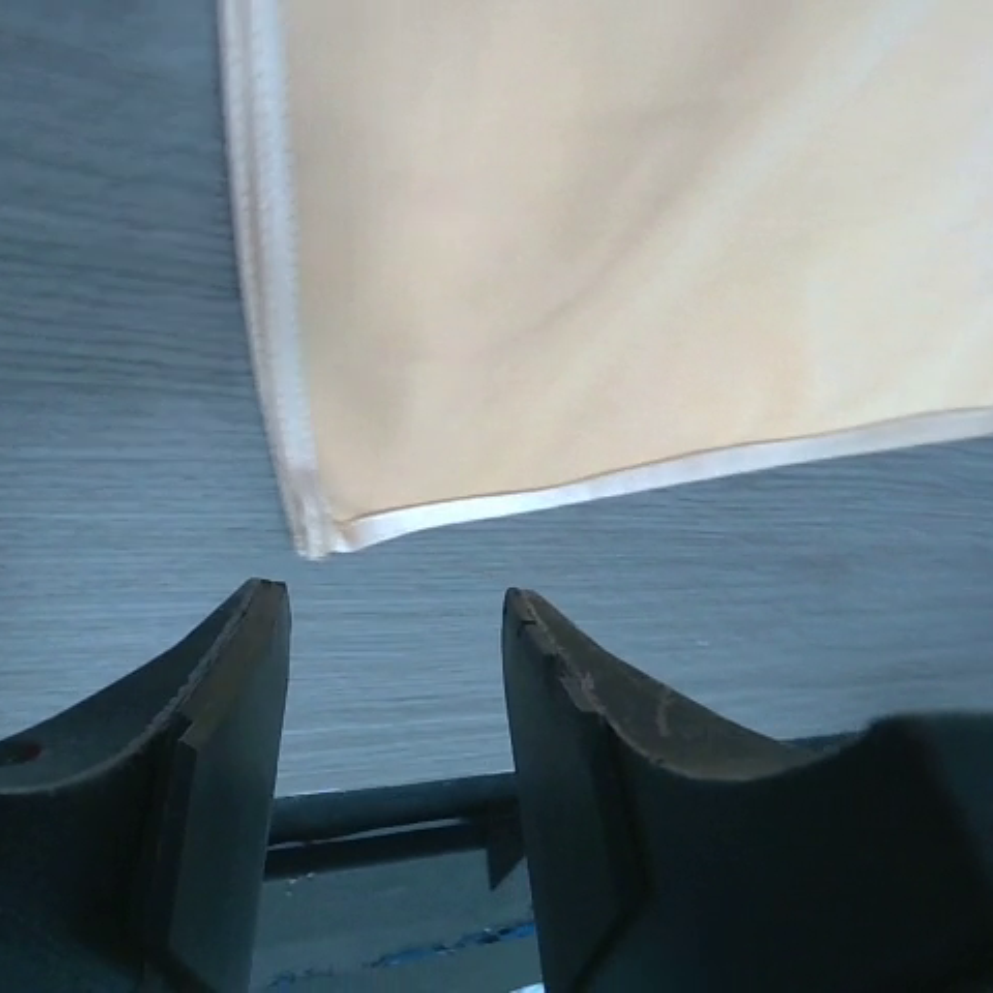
the cloth seen at (578, 249) sideways correction = right by 44 mm
gripper advance to level with the cloth seen at (578, 249) = 88 mm
